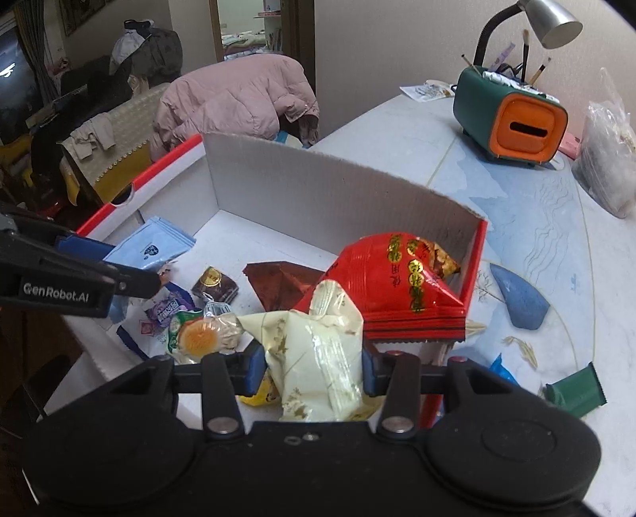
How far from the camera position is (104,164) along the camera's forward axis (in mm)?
1199

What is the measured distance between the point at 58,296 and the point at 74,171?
1.65m

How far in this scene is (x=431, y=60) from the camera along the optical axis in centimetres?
72.7

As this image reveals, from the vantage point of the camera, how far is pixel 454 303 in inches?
5.51

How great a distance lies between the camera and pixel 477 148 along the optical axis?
0.45m

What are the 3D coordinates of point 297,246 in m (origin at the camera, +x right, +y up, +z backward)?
(-0.015, 0.025, -0.305)

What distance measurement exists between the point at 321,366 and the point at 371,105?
1123mm

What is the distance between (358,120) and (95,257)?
19.30 inches

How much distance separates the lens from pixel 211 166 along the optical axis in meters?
0.29

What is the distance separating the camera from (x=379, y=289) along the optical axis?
15.8 centimetres

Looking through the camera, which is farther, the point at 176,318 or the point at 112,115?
the point at 112,115

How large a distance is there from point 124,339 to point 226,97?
783mm

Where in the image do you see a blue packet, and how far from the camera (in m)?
(153, 247), 0.186 m

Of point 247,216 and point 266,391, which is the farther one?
point 247,216

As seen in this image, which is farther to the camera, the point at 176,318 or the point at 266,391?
the point at 176,318

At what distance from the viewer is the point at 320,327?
4.81 inches

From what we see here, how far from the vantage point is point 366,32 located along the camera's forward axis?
771mm

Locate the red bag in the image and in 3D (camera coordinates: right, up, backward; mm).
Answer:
(402, 278), at (48, -4, -153)

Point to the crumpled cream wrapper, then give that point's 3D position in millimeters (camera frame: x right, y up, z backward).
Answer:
(318, 350), at (2, -32, -116)

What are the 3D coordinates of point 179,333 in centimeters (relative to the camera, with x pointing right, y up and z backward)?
(-10.5, -5.0, -21.4)
